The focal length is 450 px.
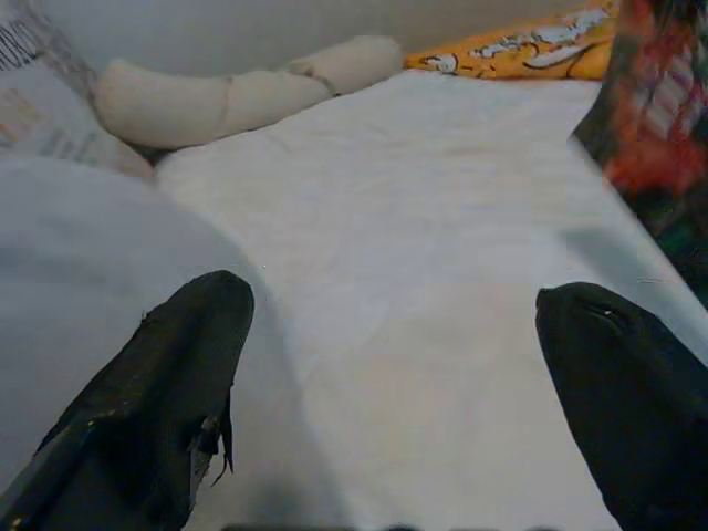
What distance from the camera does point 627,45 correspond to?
27.6cm

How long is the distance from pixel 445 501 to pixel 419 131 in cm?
65.8

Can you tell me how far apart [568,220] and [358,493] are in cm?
35.1

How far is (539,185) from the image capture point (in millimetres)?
551

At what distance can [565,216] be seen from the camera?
483 millimetres

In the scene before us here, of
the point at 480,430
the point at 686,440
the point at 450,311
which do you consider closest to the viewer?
the point at 686,440

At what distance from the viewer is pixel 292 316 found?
0.440 meters

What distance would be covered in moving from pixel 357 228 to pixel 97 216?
1.129 feet

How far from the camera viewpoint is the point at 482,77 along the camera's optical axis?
3.172 feet

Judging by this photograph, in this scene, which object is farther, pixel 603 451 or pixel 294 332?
pixel 294 332

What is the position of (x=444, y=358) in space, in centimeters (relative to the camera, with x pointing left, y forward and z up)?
(-6.7, 35.4, -7.2)

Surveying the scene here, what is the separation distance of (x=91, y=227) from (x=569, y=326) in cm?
23.4

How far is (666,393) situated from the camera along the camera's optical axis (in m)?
0.064

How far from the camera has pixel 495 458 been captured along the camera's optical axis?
0.282 metres

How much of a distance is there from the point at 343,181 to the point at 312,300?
288mm

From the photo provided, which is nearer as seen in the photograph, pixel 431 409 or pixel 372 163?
pixel 431 409

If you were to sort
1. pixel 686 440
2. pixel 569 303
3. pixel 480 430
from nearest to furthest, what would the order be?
1. pixel 686 440
2. pixel 569 303
3. pixel 480 430

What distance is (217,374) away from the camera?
0.083 m

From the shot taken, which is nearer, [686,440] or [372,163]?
[686,440]

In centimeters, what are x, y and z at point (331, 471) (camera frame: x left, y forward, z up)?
(1.8, 29.7, -13.4)

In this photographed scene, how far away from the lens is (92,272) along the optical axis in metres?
0.201

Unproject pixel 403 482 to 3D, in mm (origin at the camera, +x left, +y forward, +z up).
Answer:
(-28, 281, -134)

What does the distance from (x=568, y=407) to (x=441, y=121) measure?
0.795 metres
